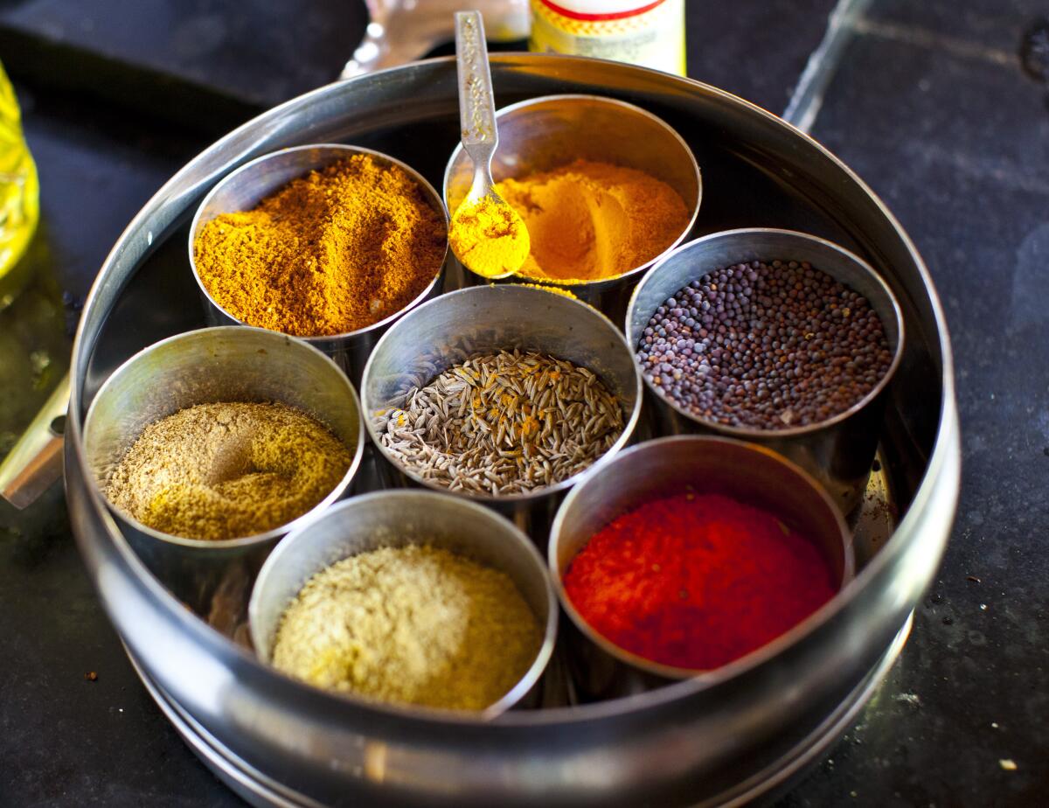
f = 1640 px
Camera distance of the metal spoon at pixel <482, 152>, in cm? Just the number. 41.9
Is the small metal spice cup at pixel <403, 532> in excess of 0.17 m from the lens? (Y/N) Y
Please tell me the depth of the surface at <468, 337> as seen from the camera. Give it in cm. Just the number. 40.9
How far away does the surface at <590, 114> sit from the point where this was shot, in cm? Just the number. 44.0
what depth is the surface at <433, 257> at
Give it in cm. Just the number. 41.6
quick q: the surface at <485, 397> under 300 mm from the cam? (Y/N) N
